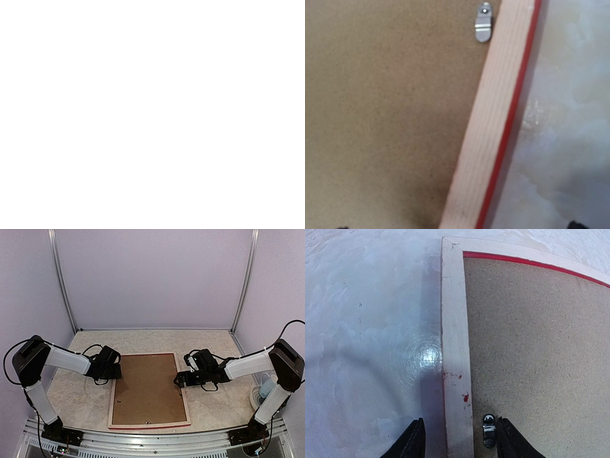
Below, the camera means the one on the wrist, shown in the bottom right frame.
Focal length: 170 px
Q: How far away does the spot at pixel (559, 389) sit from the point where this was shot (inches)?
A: 4.3
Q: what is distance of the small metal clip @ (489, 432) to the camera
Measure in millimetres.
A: 96
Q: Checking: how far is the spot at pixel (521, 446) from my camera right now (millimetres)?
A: 61
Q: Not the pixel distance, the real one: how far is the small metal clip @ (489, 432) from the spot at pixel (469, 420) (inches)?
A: 0.8
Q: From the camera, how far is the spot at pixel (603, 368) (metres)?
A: 0.119
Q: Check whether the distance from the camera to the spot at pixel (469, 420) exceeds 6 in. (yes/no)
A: No
